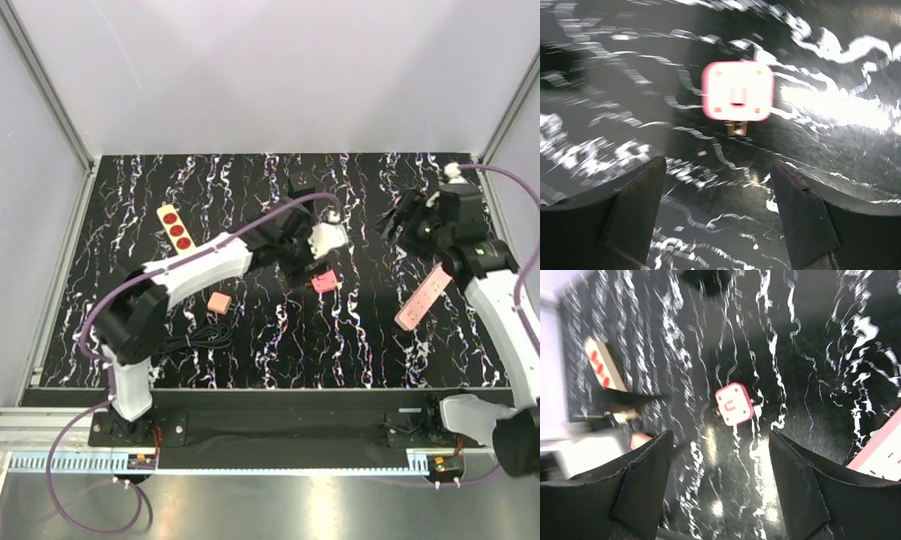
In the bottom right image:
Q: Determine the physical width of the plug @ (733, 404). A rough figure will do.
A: Something like 6 cm.
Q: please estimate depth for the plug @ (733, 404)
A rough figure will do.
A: About 38 cm from the camera.
